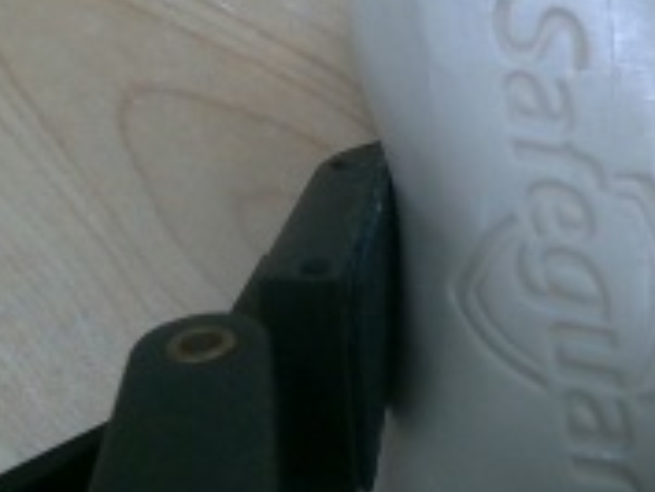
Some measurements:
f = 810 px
depth reading for the soap bar at pixel (571, 183) (inches): 2.6
the spot at pixel (238, 120)/the spot at pixel (390, 146) closer to camera: spot at pixel (390, 146)
viewer distance to the spot at pixel (630, 238) (inches): 2.5
lens-to-spot at pixel (253, 397) distance (inches): 2.5
sensor-to-spot at pixel (423, 46) distance (inches): 2.7
camera range to the spot at pixel (445, 253) (inches): 2.8
spatial distance the spot at pixel (630, 238) to the soap bar at pixel (571, 183) (inches): 0.3
